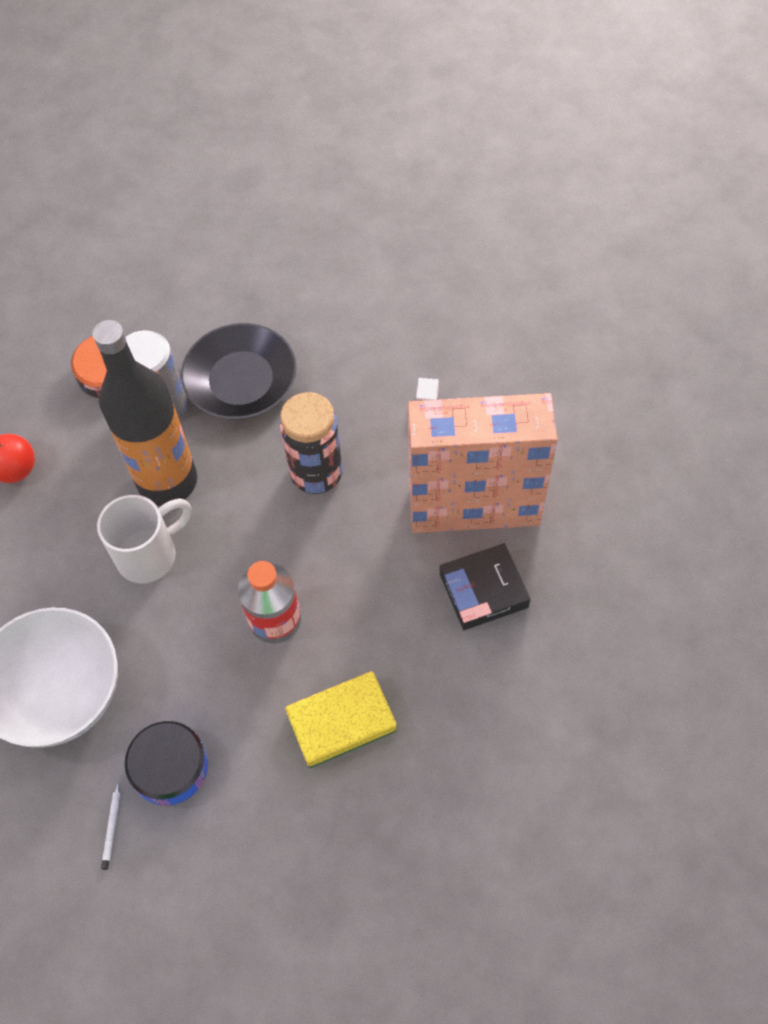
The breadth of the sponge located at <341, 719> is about 0.2 feet.
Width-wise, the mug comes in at 0.3 feet.
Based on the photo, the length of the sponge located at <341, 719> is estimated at 0.3 feet.
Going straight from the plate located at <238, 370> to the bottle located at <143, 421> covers 0.9 feet.
